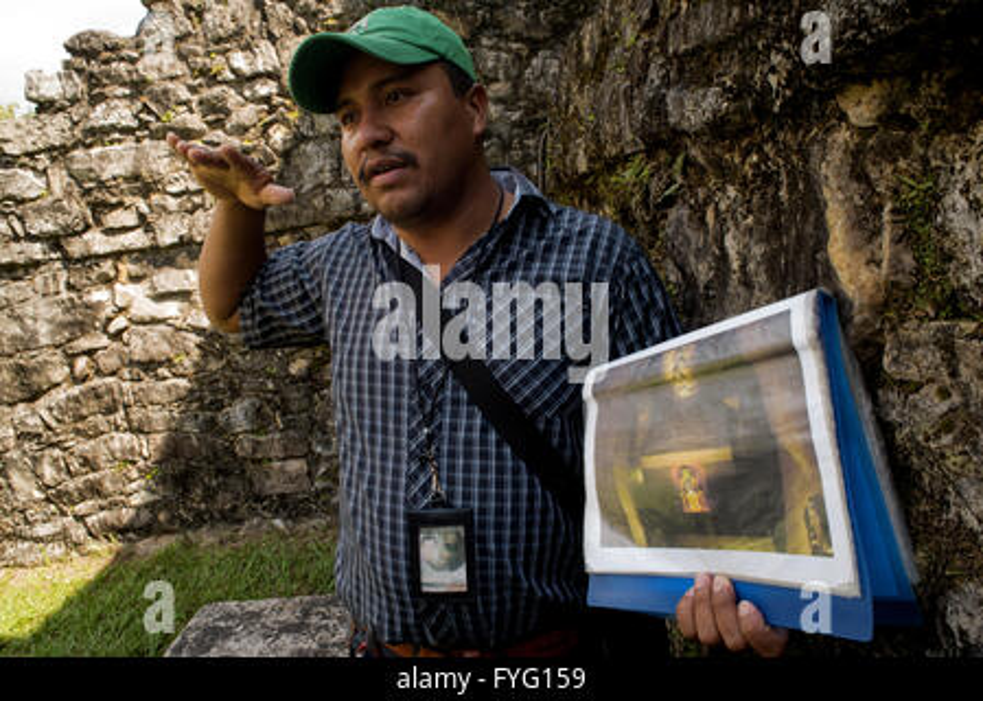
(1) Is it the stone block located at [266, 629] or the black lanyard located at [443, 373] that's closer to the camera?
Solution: Should be the black lanyard.
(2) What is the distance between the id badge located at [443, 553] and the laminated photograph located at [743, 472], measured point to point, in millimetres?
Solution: Close to 368 millimetres.
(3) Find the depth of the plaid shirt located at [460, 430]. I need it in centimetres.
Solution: The depth is 100.7 centimetres.
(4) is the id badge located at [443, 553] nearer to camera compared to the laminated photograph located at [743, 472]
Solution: nope
